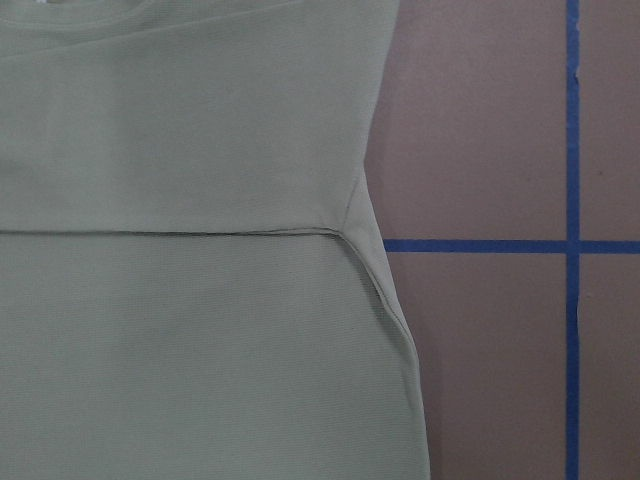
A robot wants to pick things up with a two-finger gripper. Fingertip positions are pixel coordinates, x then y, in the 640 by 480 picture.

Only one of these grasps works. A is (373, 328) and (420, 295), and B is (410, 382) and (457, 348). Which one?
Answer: A

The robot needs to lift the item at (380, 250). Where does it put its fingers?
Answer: [[358, 310], [420, 279]]

